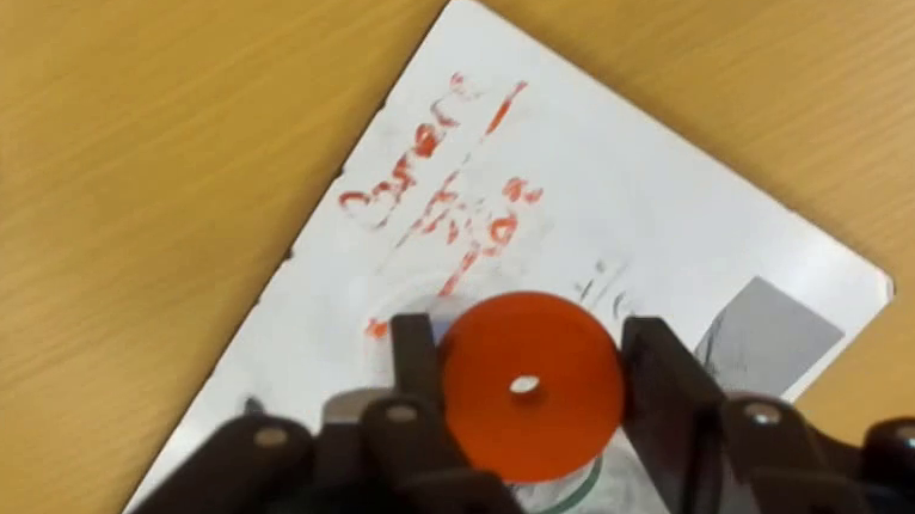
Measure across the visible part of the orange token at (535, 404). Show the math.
Actual span ≈ 3.6 cm
Endpoints: (525, 293), (542, 481)
Span in the image = √((542 - 525)² + (481 - 293)²) = 189 px
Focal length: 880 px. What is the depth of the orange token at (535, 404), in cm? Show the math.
Distance = focal length · actual span / span in the image = 880 · 3.6 / 189 = 16.8 cm
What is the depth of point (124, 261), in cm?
30.5
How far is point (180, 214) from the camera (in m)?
0.299
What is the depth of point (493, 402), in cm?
16.4
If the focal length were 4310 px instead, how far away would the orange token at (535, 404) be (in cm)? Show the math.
Distance = focal length · actual span / span in the image = 4310 · 3.6 / 189 = 82.1 cm
